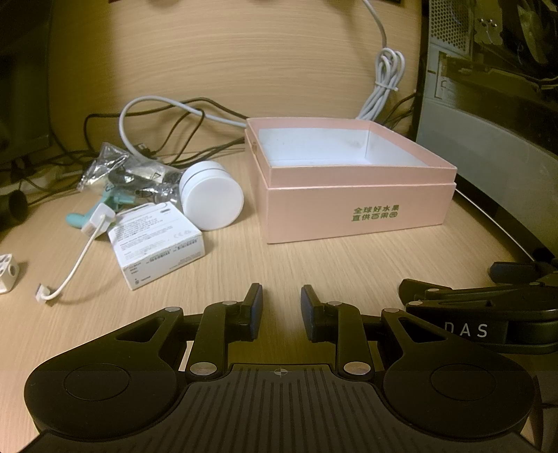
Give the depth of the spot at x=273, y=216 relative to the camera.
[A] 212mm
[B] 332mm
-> A
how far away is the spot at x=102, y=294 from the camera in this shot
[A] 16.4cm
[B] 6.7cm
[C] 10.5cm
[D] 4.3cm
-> A
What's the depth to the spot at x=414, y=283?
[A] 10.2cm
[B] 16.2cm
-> B
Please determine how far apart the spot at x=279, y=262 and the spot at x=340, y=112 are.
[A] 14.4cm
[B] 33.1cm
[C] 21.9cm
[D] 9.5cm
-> B
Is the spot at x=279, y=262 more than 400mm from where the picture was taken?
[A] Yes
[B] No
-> B
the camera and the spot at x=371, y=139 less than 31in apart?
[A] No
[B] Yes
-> B
